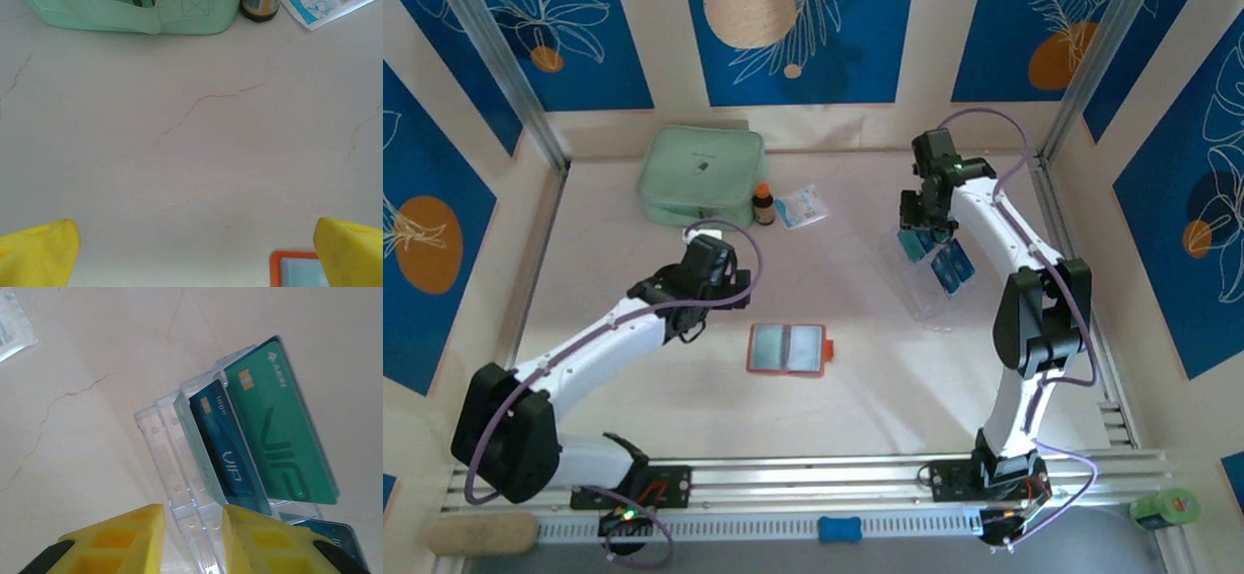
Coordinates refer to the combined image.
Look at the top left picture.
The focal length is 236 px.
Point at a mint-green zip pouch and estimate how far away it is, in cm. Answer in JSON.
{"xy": [132, 12], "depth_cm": 22.4}
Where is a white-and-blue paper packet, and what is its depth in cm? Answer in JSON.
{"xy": [323, 9], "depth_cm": 26.7}
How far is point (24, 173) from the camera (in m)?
0.24
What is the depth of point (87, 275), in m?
0.21
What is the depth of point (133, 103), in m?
0.25
